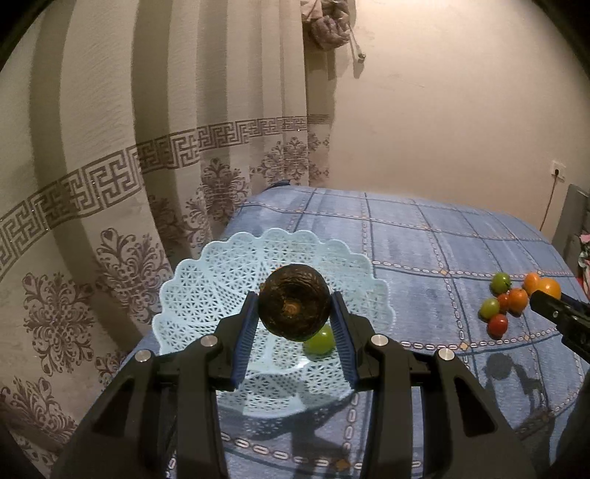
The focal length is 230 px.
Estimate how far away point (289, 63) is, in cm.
53.4
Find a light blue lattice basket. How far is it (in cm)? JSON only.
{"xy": [285, 381], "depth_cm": 16.8}
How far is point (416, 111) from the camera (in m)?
0.843
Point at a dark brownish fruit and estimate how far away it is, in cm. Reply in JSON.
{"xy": [294, 303], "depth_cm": 11.1}
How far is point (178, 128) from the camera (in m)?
0.241
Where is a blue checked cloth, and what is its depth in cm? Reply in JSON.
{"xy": [437, 255], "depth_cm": 31.4}
